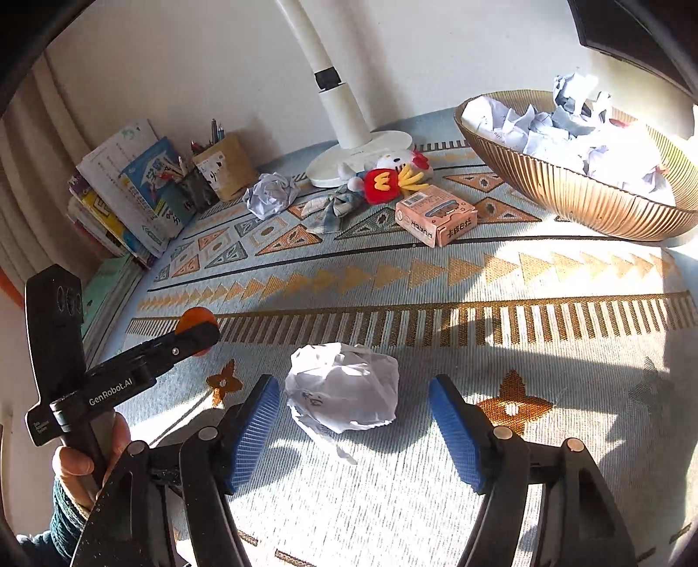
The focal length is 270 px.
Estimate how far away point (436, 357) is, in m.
0.148
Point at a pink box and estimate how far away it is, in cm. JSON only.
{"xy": [436, 216], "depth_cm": 18.7}
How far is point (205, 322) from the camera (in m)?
0.181
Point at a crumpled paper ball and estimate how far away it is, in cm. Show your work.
Position in the image: (345, 386)
Opposite edges: (285, 394), (395, 411)
Size in the image = sqrt((395 - 285)^2 + (411 - 394)^2) = 111 px
Actual size: about 4.9 cm
Distance = focal length * actual size / size in the image = 270 * 4.9 / 111 = 11.9 cm
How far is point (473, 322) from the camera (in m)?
0.151
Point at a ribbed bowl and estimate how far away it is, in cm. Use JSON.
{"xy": [567, 192], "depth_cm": 10.8}
